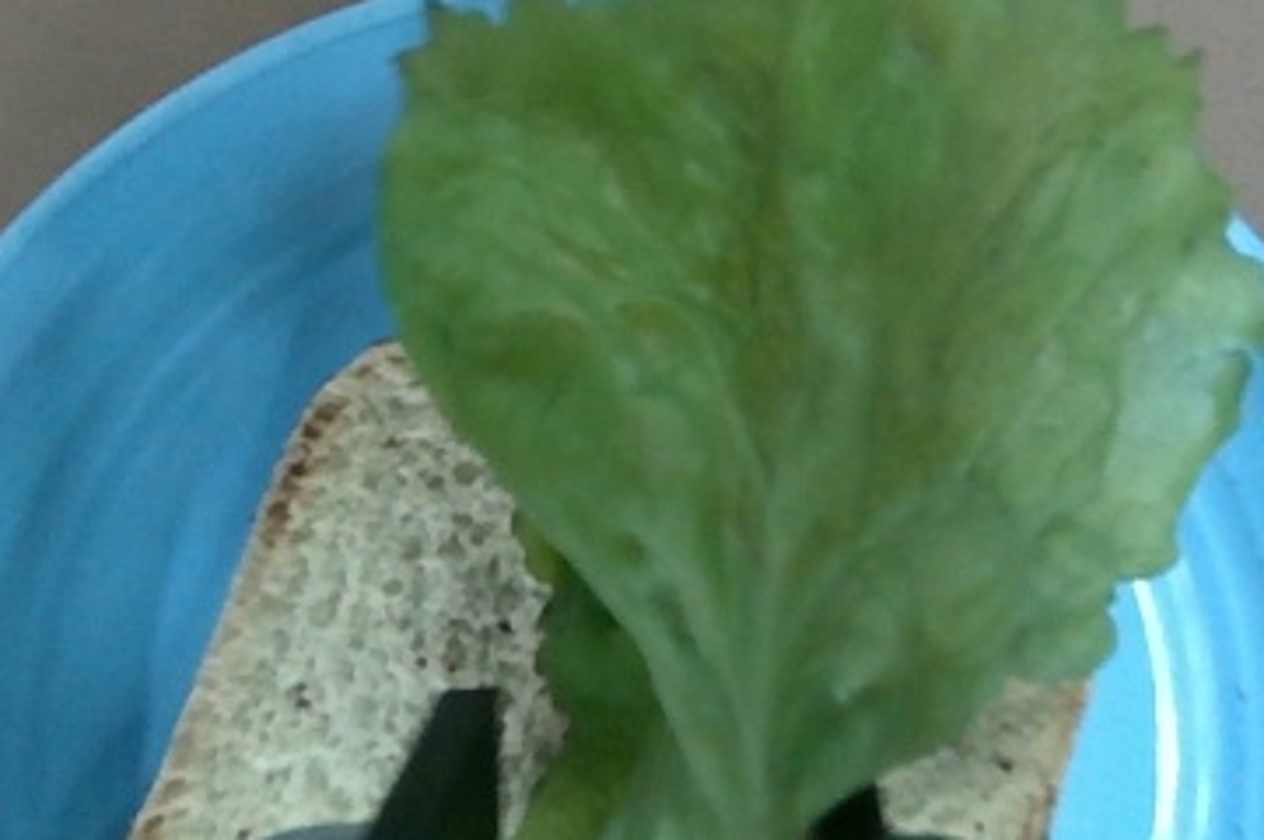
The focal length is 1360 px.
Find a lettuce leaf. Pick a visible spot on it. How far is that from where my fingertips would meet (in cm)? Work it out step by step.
Where the fingertips would meet: at (654, 778), depth ≈ 16.4 cm
Lettuce leaf: at (824, 288), depth ≈ 12.0 cm
Forward = object depth - fingertip depth = 12.0 - 16.4 = -4.4 cm
Right of the fingertips ≈ 1.8 cm
Down from the fingertips ≈ -5.9 cm
Distance = sqrt(forward^2 + right^2 + down^2) = sqrt((-4.4)^2 + 1.8^2 + (-5.9)^2) = 7.6 cm
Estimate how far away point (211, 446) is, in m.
0.175
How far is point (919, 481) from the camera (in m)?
0.121
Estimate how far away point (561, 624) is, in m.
0.141
